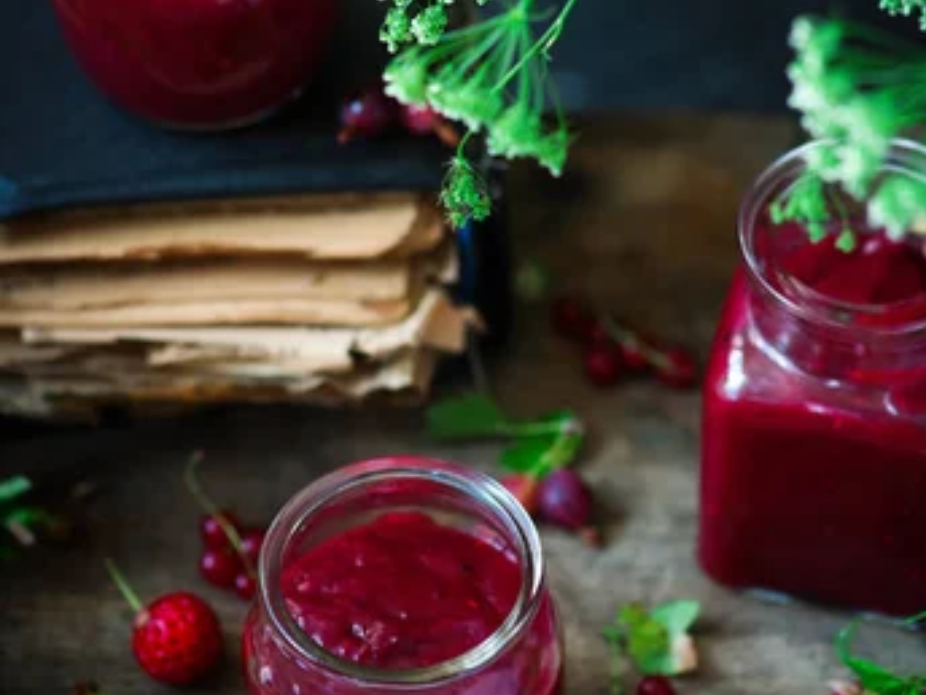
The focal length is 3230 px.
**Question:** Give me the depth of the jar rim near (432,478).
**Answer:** 25.8 inches, roughly.

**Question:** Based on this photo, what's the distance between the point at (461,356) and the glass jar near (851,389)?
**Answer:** Best guess: 4.7 inches.

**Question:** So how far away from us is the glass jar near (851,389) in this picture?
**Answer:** About 25.5 inches from the camera.

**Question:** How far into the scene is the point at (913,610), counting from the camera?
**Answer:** I'd say 26.9 inches.

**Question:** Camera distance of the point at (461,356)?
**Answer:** Maybe 28.9 inches.

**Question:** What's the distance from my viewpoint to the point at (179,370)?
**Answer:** 28.2 inches.

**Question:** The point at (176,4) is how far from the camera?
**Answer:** Maybe 26.7 inches.

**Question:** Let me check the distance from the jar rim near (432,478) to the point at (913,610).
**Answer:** My estimate is 4.3 inches.

